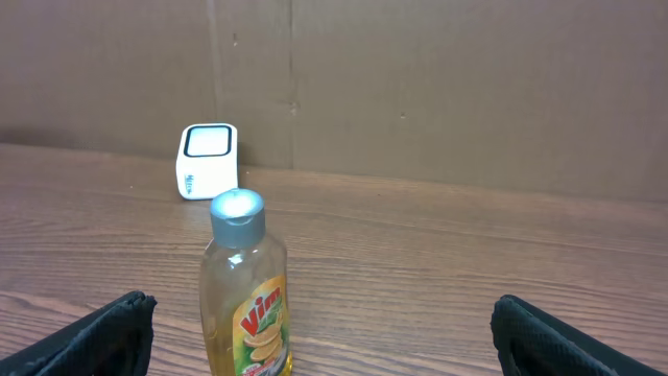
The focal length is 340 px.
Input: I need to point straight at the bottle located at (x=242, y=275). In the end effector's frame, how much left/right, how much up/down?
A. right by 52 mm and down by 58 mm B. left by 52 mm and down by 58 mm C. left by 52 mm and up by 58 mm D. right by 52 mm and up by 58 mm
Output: B
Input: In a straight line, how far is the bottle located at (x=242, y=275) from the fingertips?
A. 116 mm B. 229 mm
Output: A
